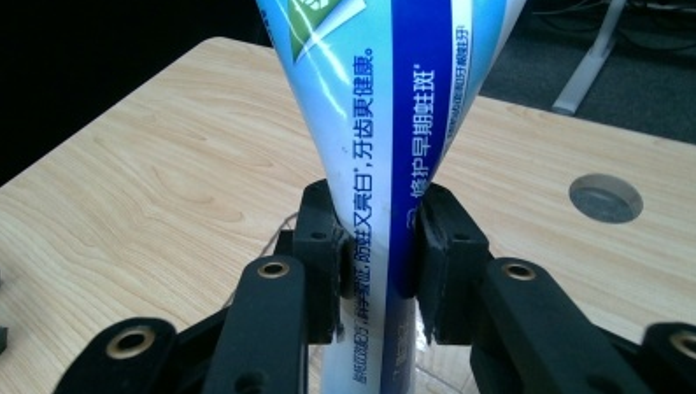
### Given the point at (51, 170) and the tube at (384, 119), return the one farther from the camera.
point at (51, 170)

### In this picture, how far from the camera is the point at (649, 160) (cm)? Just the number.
31.1

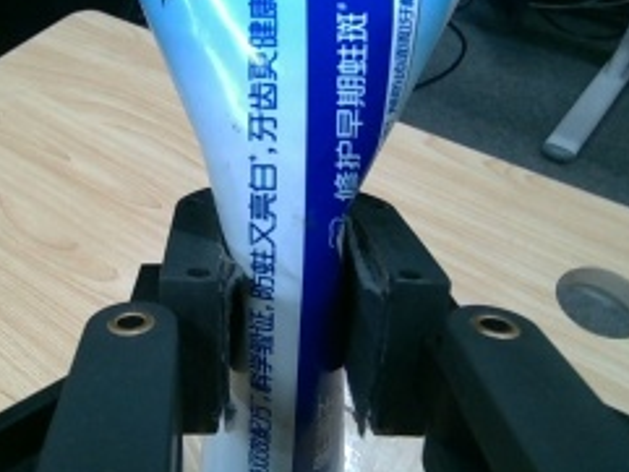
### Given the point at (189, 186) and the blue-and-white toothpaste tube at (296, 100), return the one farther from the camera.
point at (189, 186)

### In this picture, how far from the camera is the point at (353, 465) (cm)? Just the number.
29.2

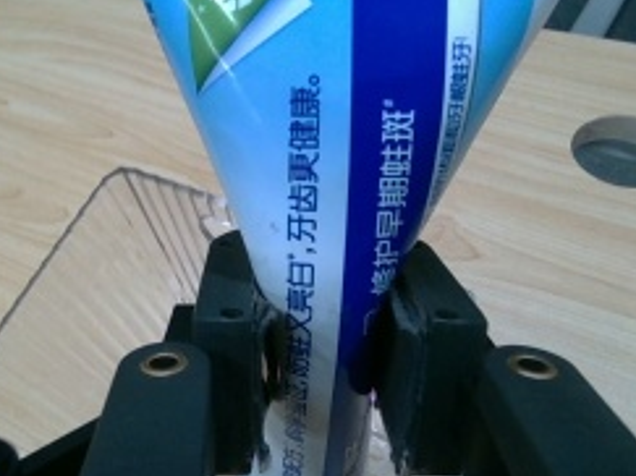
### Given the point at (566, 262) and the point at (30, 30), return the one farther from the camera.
point at (30, 30)

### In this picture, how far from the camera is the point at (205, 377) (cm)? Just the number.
6.8

